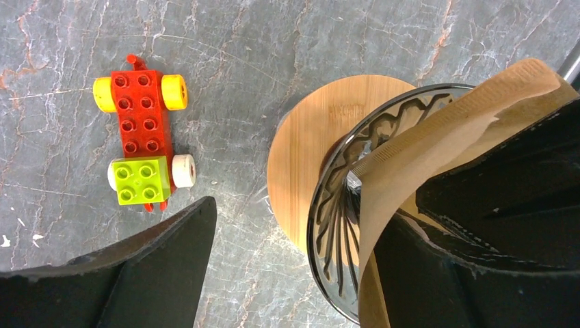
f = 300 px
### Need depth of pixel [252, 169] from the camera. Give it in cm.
About 26.5 centimetres

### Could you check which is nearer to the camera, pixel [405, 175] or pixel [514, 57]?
Pixel [405, 175]

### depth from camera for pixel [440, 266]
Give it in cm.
About 7.5 centimetres

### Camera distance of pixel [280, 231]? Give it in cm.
About 28.0 centimetres

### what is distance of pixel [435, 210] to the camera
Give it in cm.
About 12.0 centimetres

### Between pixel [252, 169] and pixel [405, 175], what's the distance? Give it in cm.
About 17.4 centimetres

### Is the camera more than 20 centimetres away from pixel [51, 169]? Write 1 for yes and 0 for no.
1

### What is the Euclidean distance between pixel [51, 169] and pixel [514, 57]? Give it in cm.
About 42.5 centimetres

